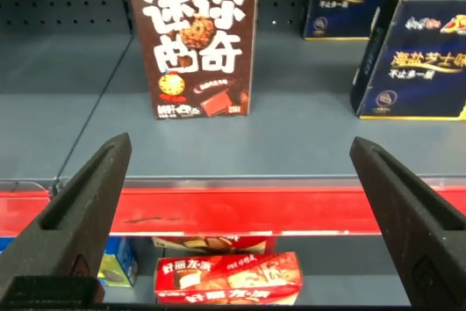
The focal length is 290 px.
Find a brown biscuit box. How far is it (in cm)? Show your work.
Pixel: (198, 55)
Edge pixels: (143, 57), (253, 57)
Size in pixels = 253 - 143 = 110 px
Actual size ≈ 9.0 cm
Distance = focal length · actual size / size in pixels = 290 · 9.0 / 110 = 23.7 cm
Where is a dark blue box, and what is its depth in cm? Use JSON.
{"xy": [433, 60], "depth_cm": 23.3}
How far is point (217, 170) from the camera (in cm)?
22.9
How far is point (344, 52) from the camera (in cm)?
37.9
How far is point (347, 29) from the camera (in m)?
0.403
